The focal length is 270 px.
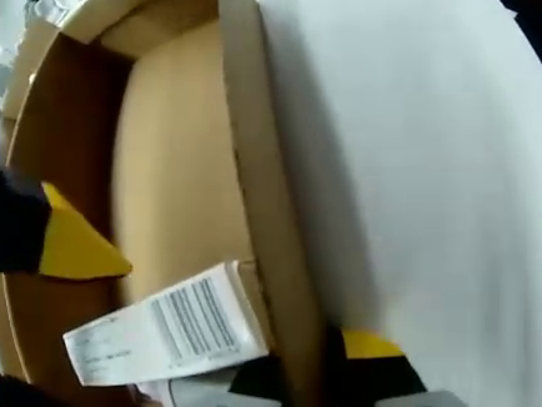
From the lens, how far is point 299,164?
13.9 centimetres

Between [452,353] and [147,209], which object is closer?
[452,353]

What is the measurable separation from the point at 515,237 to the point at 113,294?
26.1 centimetres

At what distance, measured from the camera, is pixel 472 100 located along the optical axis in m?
0.115

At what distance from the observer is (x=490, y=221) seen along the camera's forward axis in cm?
10.3

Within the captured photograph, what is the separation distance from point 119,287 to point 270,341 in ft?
0.464

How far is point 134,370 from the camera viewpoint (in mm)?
74

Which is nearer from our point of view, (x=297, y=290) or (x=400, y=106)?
(x=297, y=290)

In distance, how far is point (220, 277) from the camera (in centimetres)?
6.9

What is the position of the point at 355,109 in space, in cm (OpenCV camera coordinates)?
(4.5, -5.3, 13.5)

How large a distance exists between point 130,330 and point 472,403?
0.178 m

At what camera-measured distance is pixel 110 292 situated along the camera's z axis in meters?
0.161

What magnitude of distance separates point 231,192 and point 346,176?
6.1 centimetres

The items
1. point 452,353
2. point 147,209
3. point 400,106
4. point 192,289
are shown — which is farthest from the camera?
point 147,209

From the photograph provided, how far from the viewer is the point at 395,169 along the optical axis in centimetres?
12.3

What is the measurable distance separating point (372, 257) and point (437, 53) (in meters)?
0.139

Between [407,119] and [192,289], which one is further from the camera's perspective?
[407,119]

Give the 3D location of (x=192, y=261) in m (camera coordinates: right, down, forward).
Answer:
(-0.045, 0.032, 0.142)

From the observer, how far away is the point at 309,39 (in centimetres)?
15.3

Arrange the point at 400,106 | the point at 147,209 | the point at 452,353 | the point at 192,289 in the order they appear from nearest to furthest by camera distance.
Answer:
the point at 192,289
the point at 452,353
the point at 400,106
the point at 147,209

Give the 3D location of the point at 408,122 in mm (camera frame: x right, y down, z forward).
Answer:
(73, -45, 125)

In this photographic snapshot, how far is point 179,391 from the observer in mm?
108

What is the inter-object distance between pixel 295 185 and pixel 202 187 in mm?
53
